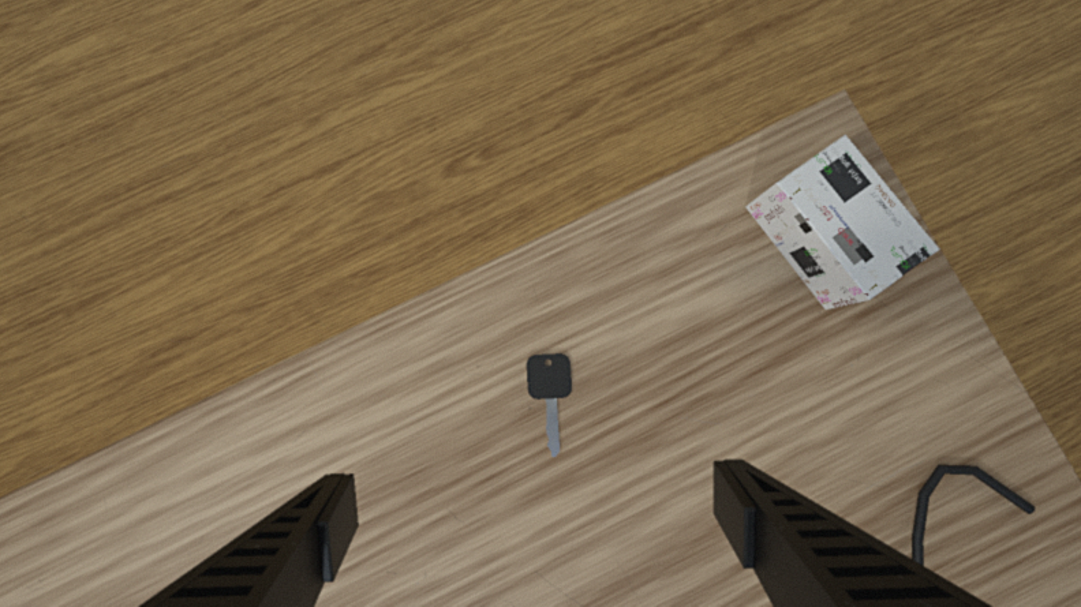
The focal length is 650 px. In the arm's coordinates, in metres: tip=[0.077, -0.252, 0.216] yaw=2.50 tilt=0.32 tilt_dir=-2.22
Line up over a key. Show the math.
Key: pixel (549, 389)
Spot straight below the gripper: (529, 419)
Offset right in the picture ≈ 0.012 m
Offset up in the picture ≈ 0.017 m
Picture right, in the arm's axes = (cos(yaw), sin(yaw)) = (cos(2.50), sin(2.50)) = (-0.801, 0.598)
Picture up, in the arm's axes = (-sin(yaw), cos(yaw)) = (-0.598, -0.801)
Move = offset right · picture right + offset up · picture up = 0.012 · (-0.801, 0.598) + 0.017 · (-0.598, -0.801) = (-0.020, -0.006) m
Goal = tip + move = (0.077, -0.252) + (-0.020, -0.006) = (0.057, -0.258) m
Distance to move = √((-0.020)² + (-0.006)²) = 0.021 m
Already lined up (within 0.02 m)? 0.021 ≥ 0.02, so no
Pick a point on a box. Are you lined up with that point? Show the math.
Box: pixel (841, 227)
Spot straight below the gripper: (529, 419)
Offset right in the picture ≈ 0.163 m
Offset up in the picture ≈ 0.094 m
Picture right, in the arm's axes = (cos(yaw), sin(yaw)) = (cos(2.50), sin(2.50)) = (-0.801, 0.598)
Picture up, in the arm's axes = (-sin(yaw), cos(yaw)) = (-0.598, -0.801)
Move = offset right · picture right + offset up · picture up = 0.163 · (-0.801, 0.598) + 0.094 · (-0.598, -0.801) = (-0.187, 0.022) m
Goal = tip + move = (0.077, -0.252) + (-0.187, 0.022) = (-0.110, -0.230) m
Distance to move = √((-0.187)² + 0.022²) = 0.188 m
Lined up (within 0.02 m)? 0.188 ≥ 0.02, so no
